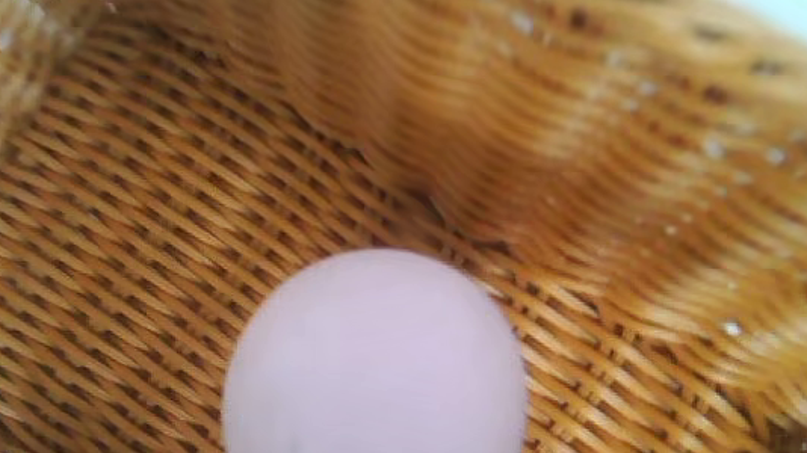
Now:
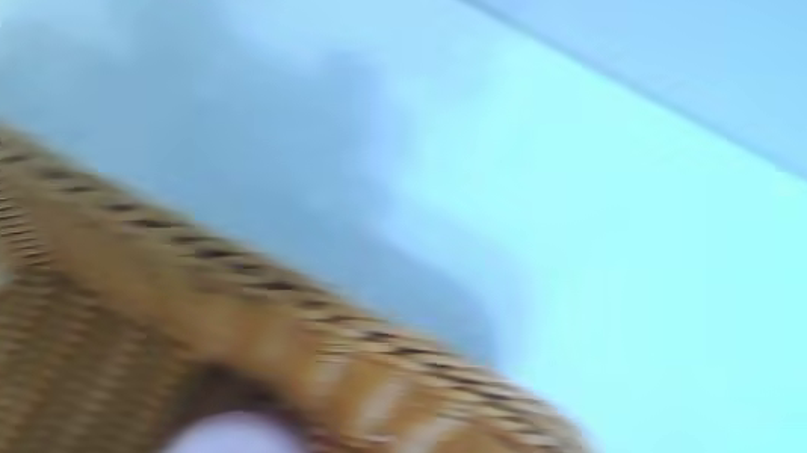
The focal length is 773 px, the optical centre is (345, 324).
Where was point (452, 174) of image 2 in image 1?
out of view
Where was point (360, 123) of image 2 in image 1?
out of view
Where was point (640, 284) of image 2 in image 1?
out of view
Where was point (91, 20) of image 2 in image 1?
out of view
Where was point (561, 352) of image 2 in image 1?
out of view
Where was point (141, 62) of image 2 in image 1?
out of view
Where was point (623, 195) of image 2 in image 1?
out of view
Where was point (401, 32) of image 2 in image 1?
out of view
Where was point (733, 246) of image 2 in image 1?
out of view
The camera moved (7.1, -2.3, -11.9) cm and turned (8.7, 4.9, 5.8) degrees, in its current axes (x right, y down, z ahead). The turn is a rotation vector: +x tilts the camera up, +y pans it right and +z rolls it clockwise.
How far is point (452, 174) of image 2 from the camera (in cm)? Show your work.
Match in image 1: out of view, so can't triangulate
Estimated depth ≈ 34.9 cm
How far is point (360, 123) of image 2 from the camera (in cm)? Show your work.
Match in image 1: out of view, so can't triangulate
Estimated depth ≈ 35.6 cm
